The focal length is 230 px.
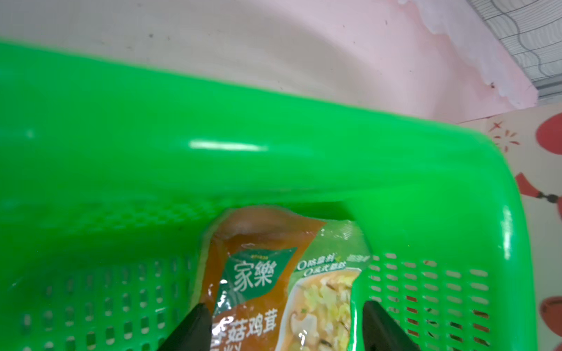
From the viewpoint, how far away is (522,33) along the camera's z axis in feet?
1.33

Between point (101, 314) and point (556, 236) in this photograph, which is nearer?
point (101, 314)

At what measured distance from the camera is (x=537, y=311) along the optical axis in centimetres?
13.2

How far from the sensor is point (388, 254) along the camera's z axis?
16.7 cm

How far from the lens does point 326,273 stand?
13.9 centimetres

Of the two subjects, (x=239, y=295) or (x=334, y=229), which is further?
(x=334, y=229)

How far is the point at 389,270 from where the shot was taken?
168mm

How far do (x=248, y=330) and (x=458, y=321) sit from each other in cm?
12.7

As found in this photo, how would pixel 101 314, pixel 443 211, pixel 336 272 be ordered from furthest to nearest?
pixel 336 272, pixel 443 211, pixel 101 314

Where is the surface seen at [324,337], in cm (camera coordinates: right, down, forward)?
(2.7, 9.3, 13.9)

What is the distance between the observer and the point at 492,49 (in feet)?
1.18

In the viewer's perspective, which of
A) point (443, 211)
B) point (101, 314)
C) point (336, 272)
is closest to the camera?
point (101, 314)

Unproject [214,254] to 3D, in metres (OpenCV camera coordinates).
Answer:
(-0.031, 0.035, 0.109)

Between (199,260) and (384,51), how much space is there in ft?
0.73

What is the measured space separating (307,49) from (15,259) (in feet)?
0.60

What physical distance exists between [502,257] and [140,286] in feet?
0.60

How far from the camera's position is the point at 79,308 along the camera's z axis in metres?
0.10

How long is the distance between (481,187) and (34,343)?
0.647ft

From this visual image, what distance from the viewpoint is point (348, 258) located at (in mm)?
147

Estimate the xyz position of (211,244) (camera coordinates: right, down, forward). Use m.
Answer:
(-0.033, 0.031, 0.111)

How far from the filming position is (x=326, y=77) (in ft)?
0.59

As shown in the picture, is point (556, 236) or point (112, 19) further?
point (556, 236)

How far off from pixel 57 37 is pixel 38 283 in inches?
3.73
